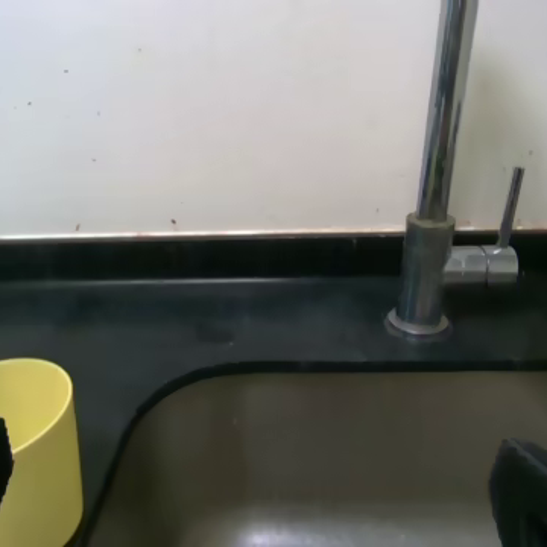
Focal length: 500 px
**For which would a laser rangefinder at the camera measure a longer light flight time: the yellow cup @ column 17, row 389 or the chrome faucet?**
the chrome faucet

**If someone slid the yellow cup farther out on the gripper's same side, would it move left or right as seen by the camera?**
left

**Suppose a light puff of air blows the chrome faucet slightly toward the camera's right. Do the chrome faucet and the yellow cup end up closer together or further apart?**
further apart

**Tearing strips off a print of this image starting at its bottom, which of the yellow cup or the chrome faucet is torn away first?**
the yellow cup

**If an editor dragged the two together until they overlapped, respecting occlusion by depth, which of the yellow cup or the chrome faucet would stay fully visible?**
the yellow cup

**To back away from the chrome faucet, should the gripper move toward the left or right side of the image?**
left

